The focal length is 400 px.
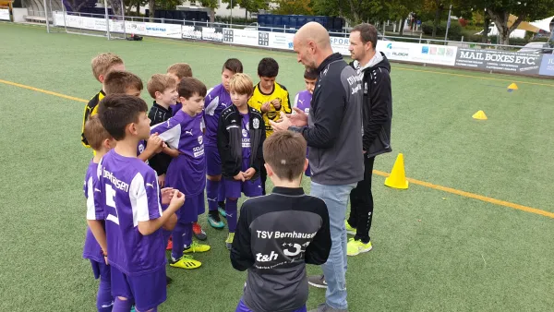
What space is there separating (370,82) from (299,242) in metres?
1.84

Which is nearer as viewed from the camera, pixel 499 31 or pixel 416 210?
pixel 416 210

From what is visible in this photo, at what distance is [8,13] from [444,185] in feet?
128

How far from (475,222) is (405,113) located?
523 centimetres

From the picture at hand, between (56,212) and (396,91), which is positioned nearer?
(56,212)

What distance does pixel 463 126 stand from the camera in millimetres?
8438

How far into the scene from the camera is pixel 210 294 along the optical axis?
3.21 meters

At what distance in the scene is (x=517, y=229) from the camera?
174 inches

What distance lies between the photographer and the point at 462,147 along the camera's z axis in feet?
23.4

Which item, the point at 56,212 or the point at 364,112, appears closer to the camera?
the point at 364,112

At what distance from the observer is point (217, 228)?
426 centimetres

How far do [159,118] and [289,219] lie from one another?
6.16ft

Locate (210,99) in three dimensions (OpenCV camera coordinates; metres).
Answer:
(-0.67, -0.57, 4.01)

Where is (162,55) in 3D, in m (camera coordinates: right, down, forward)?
(-4.90, -4.31, 17.05)

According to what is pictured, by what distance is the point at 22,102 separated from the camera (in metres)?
8.64

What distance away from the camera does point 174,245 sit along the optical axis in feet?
11.5

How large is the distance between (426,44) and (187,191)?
17.1 m

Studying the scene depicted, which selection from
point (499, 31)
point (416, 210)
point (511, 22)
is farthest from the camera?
point (511, 22)

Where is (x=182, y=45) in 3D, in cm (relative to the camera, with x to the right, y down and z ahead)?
(-522, -608, 2184)

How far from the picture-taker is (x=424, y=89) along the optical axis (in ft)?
41.2

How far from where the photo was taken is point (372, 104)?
342cm

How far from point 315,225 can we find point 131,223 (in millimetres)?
1025

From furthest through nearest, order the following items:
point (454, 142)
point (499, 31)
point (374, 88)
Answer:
point (499, 31) → point (454, 142) → point (374, 88)
